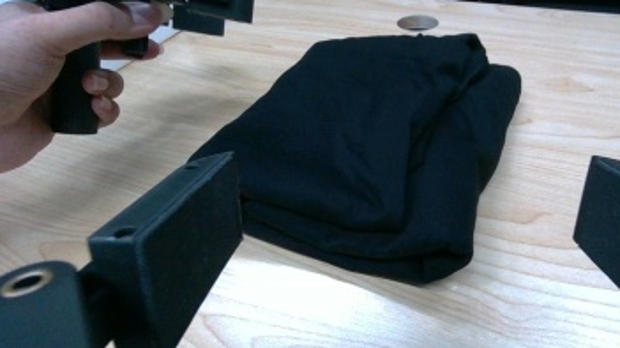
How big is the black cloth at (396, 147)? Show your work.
Real size: about 17.0 cm
Edge pixels: (252, 105), (489, 175)
Size in the image = sqrt((489 - 252)^2 + (175 - 105)^2) = 247 px
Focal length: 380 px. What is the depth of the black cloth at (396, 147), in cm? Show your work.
Distance = focal length * real size / size in the image = 380 * 17.0 / 247 = 26.2 cm
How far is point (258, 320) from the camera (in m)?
0.190
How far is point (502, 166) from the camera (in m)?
0.261
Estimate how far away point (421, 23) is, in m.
0.455
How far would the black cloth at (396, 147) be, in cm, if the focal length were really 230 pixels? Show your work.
Distance = focal length * real size / size in the image = 230 * 17.0 / 247 = 15.8 cm
